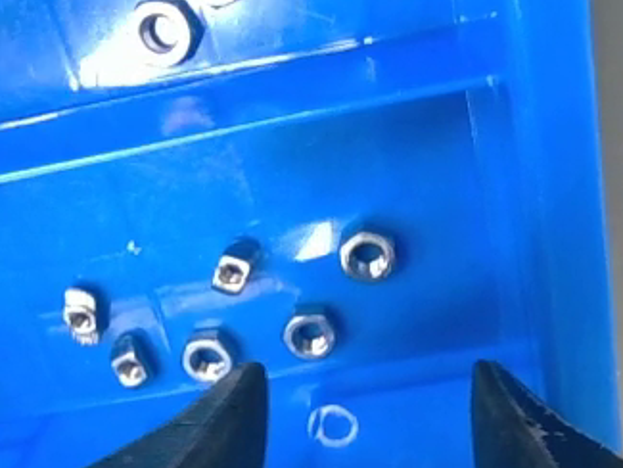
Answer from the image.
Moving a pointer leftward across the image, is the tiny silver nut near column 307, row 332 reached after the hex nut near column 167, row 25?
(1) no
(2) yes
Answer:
1
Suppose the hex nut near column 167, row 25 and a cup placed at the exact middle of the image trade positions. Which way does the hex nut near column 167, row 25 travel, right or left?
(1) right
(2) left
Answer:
1
